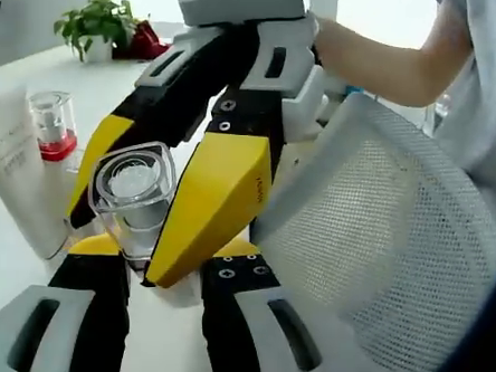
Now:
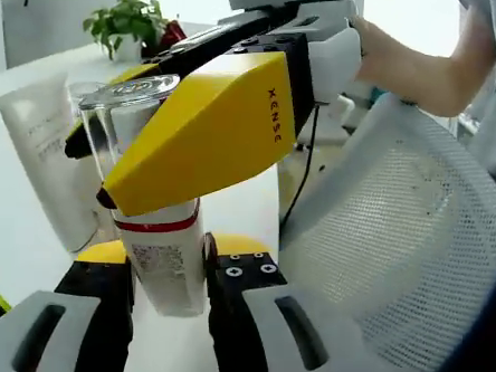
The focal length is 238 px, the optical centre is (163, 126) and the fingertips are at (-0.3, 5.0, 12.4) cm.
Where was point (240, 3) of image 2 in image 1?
[196, 19]
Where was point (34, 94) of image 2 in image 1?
out of view
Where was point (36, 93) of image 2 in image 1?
out of view
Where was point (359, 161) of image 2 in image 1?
[332, 156]
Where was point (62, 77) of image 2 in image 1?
[23, 90]
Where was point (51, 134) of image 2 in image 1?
[14, 147]
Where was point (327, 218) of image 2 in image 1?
[303, 211]
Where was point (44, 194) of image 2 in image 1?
[12, 206]
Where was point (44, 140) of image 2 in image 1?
[7, 153]
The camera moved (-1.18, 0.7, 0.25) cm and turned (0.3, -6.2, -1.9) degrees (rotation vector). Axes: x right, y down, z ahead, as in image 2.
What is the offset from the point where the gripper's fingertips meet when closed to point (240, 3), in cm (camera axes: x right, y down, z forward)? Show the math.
In image 1: (196, 19)
Lens distortion: too large to triangulate
Estimated depth ≈ 13.0 cm
Right of the camera ≈ 4.9 cm
Down from the camera ≈ -7.7 cm
Offset = (right, down, depth) - fingertips = (4.9, -7.7, 13.0) - (-0.3, 5.0, 12.4) = (5.2, -12.7, 0.6) cm
Would the fingertips close on that exact spot? no
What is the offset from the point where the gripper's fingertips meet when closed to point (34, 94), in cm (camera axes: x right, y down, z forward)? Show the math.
In image 1: out of view, so can't triangulate
Estimated depth ≈ 13.1 cm
Right of the camera ≈ -8.1 cm
Down from the camera ≈ -2.0 cm
Offset = (right, down, depth) - fingertips = (-8.1, -2.0, 13.1) - (-0.3, 5.0, 12.4) = (-7.8, -7.0, 0.7) cm
Would the fingertips close on that exact spot? no
